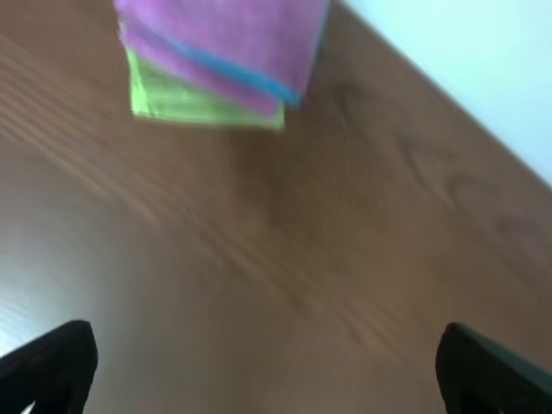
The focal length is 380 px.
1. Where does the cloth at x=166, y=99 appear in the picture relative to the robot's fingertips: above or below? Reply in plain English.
The cloth at x=166, y=99 appears above the robot's fingertips in the picture.
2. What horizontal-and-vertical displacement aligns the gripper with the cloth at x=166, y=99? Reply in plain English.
87 millimeters to the left and 12 millimeters up, roughly.
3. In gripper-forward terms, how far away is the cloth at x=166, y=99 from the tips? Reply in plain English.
Still 273 millimeters.
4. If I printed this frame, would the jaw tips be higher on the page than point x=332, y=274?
No.
